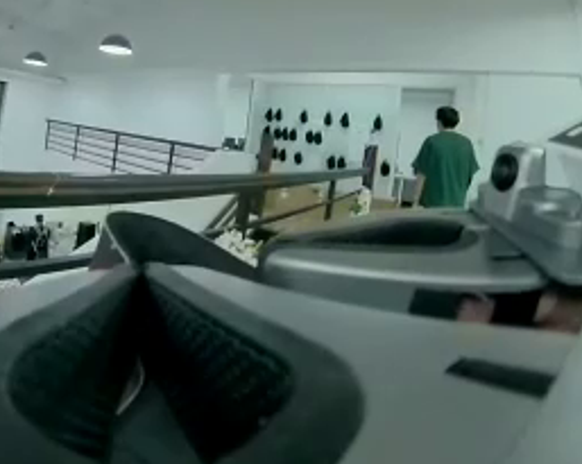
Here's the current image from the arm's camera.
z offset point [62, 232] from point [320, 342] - 18.6 feet
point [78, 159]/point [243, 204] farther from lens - point [78, 159]
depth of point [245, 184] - 4.7 feet
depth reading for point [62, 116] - 17.5 feet
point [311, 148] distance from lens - 20.4 feet
